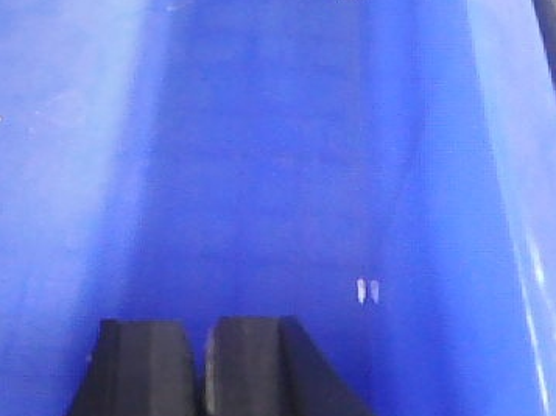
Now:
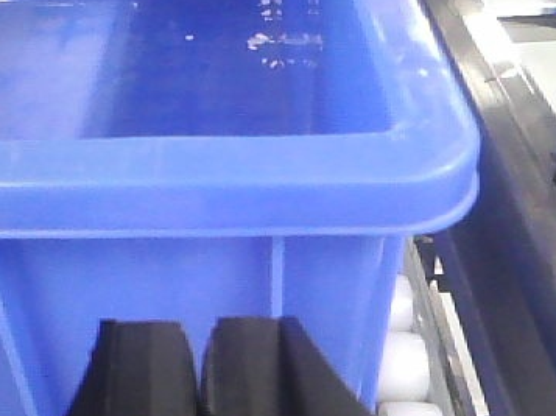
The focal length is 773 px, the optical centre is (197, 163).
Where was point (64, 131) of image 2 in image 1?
[113, 77]
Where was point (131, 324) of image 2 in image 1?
on the gripper
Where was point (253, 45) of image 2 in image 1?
out of view
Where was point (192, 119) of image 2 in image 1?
[254, 69]
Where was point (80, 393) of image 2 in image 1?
on the gripper
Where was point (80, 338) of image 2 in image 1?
out of view
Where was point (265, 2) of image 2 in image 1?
out of view
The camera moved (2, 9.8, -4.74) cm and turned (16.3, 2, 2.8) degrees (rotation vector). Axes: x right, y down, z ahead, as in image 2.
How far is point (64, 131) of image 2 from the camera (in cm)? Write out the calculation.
Same point in image 1: (113, 77)
Lens distortion: small
Without the rotation = (113, 77) rotated by (-16.3, -2, -2.8) degrees = (86, 304)
Disparity in y = 304 - 131 = 173 px
Pixels from centre = 304 - 163 = 141 px
Depth = (focal length * move down - pixels from centre * move ahead) / disparity = (773 * 9.8 - 141 * (-4.74)) / 173 = (7575.4 - (-668.34)) / 173 = 8243.74 / 173 = 47.7 cm
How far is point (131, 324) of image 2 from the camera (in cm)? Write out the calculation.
Same point in image 1: it moves with the camera, so can't triangulate
Depth ≈ 11.2 cm
